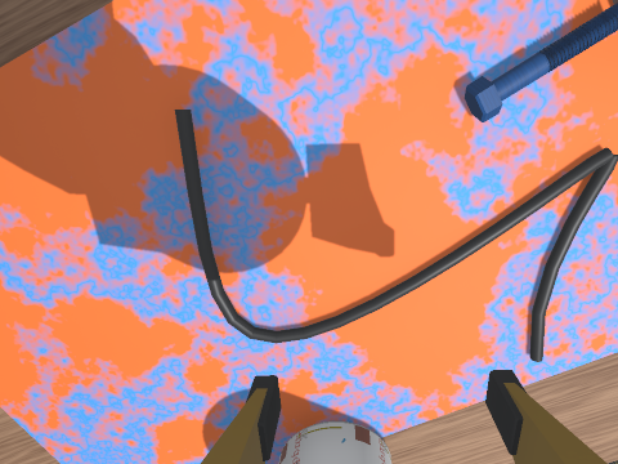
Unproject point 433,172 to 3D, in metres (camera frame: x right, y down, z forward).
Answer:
(0.062, -0.029, 0.162)

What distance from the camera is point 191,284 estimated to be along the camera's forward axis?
19.5 cm

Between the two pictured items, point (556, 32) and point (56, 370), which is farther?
point (56, 370)

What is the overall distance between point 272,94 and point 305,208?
0.180 ft

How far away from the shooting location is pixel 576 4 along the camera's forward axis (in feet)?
0.437

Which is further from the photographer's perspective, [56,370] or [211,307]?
[56,370]

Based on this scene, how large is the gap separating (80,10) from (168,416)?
0.727 ft

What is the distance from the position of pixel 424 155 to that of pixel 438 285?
0.236 feet

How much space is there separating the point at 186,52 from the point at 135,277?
0.117 meters

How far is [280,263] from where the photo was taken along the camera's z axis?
0.186 m

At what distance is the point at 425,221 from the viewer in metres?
0.171

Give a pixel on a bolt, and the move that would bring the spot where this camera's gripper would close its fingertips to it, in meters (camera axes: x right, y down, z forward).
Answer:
[492,93], offset (0.051, -0.111, 0.020)

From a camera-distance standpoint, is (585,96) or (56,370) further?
(56,370)

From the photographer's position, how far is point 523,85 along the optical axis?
0.445 feet

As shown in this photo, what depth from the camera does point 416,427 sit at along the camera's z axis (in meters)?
0.219

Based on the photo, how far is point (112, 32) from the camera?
15.7 cm

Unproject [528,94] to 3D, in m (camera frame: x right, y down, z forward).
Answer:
(0.101, -0.063, 0.146)

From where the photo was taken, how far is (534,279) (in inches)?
6.91
